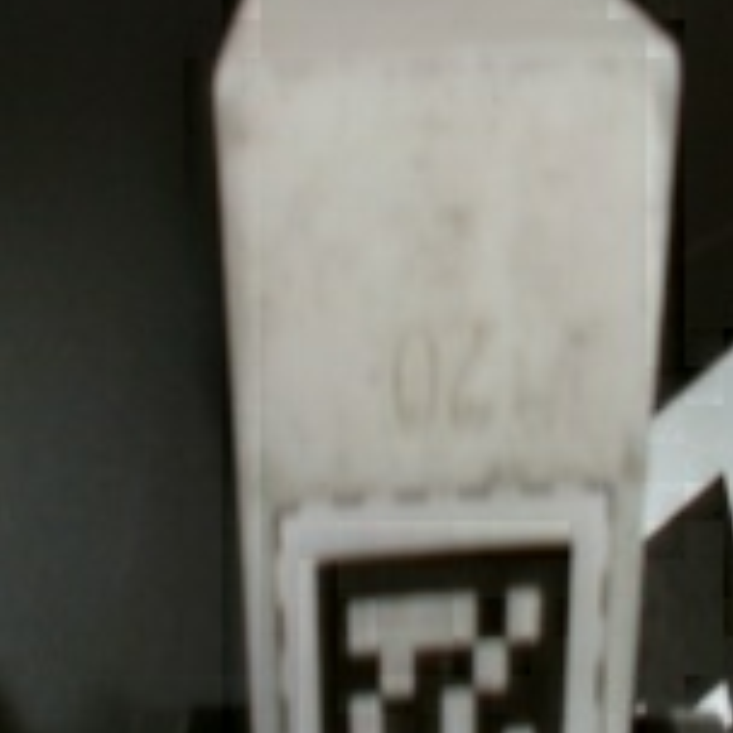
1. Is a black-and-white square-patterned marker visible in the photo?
Yes, partly visible.
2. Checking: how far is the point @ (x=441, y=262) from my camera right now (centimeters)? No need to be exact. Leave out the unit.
5
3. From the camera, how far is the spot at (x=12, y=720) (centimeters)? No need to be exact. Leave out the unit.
10
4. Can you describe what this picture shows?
A blurry close-up shows a pale, block-like object with faint markings and a partly visible black-and-white patterned marker, against a dark background with a white slanted shape at the right.
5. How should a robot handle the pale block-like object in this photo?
Grip it by its plain sides, keeping the patterned marker uncovered and unscratched.
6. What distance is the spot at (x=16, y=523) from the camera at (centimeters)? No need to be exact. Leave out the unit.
9
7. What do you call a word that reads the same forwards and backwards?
It is called a palindrome.
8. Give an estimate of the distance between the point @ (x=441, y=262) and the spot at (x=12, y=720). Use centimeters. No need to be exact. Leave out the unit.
7
